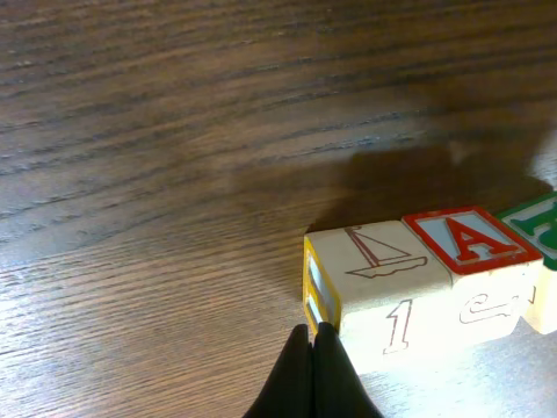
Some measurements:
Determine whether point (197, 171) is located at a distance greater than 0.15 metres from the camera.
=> nope
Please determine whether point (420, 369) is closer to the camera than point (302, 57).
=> nope
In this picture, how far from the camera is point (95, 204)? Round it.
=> approx. 0.09 metres
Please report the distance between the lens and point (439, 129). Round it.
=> approx. 0.10 metres
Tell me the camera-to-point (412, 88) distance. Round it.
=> approx. 0.09 metres
